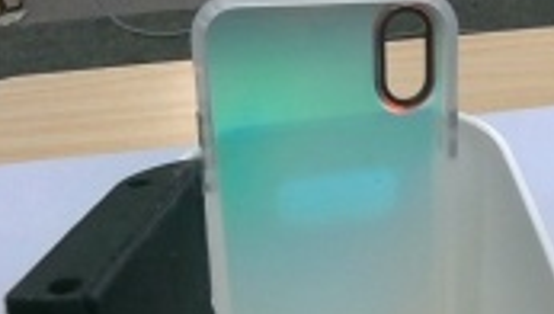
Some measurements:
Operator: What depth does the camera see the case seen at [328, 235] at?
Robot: The case seen at [328, 235] has a depth from the camera of 0.221 m.
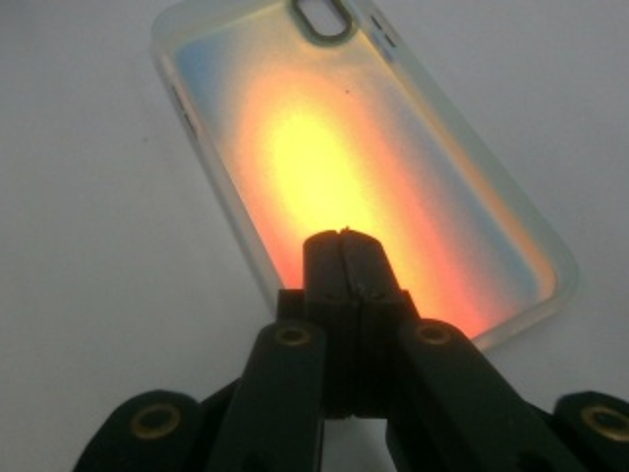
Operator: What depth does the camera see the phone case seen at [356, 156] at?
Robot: The phone case seen at [356, 156] has a depth from the camera of 0.137 m.
